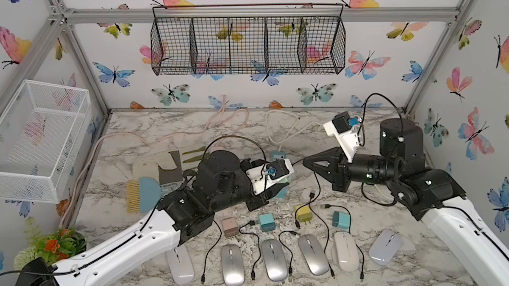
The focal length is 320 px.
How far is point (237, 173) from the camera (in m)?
0.56
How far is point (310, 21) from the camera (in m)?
0.95
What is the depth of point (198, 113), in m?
1.24
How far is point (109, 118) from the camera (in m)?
1.23
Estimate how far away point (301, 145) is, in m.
1.13
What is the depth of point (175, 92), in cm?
121.4
